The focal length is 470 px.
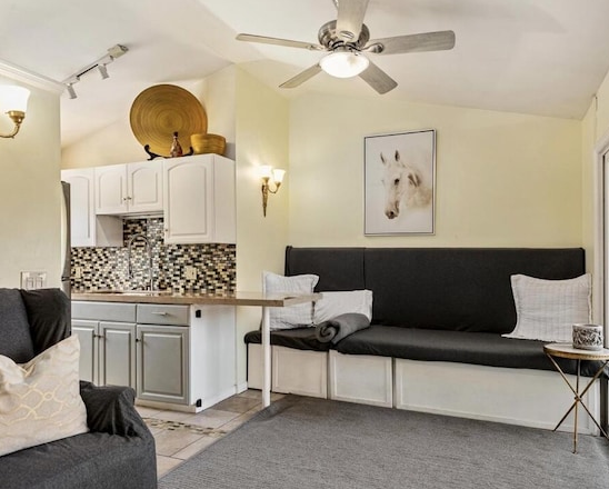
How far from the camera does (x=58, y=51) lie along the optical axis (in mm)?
3406

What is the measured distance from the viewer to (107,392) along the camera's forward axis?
1.97 meters

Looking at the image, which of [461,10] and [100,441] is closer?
[100,441]

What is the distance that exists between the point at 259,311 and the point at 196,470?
6.45ft

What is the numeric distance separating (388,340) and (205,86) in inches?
109

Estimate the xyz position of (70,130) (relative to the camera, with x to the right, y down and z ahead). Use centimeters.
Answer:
(-232, -113, 478)

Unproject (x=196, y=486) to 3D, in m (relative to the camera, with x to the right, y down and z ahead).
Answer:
(-0.55, 1.23, 2.35)

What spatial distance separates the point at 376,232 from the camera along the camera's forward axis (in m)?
4.50

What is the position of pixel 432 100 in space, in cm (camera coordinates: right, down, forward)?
(112, -125, 410)

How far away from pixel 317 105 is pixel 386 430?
10.5 ft

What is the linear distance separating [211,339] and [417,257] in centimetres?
195

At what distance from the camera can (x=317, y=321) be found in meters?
4.26

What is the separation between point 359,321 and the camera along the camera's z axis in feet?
13.0

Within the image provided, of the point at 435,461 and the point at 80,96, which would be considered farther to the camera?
the point at 80,96

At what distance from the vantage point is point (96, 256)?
4.89 meters

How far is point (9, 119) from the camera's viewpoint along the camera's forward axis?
2510 mm

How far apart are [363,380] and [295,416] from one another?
630 millimetres

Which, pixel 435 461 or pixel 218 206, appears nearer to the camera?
pixel 435 461

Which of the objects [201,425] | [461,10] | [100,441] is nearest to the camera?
[100,441]

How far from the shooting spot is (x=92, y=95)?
13.8 feet

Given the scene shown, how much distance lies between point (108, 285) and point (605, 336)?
440 cm

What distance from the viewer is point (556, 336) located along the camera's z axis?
339 centimetres

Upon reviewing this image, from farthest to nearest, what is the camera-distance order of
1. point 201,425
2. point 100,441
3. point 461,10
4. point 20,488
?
point 201,425 → point 461,10 → point 100,441 → point 20,488
